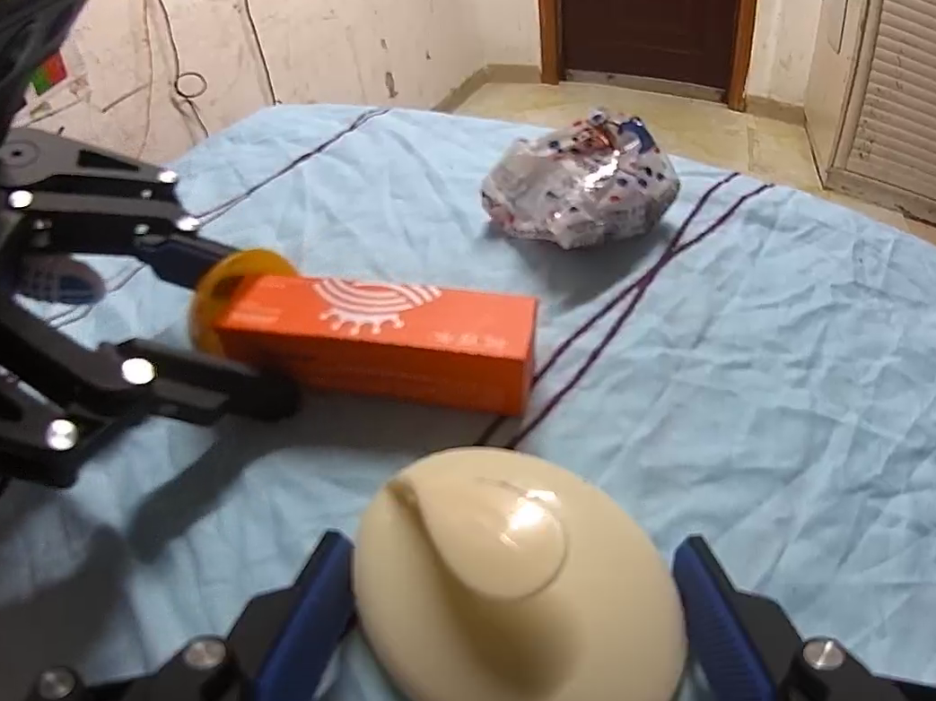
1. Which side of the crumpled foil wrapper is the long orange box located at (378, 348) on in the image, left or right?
left
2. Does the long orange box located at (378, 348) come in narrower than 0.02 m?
no
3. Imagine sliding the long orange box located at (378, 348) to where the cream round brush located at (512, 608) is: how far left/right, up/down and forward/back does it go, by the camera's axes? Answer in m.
right 0.035 m, down 0.050 m, back 0.049 m
